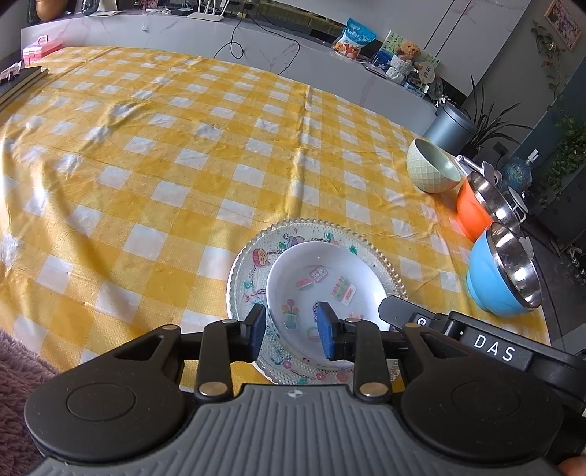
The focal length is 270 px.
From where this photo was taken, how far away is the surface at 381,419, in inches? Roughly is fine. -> 2 in from the camera.
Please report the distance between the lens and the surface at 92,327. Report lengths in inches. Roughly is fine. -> About 5 in from the camera.
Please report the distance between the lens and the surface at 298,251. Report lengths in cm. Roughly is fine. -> About 19 cm.
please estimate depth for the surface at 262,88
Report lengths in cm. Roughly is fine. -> It's roughly 39 cm from the lens.
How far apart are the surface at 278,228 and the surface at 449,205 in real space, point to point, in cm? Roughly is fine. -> It comes to 32 cm.
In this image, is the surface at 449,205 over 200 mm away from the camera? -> yes
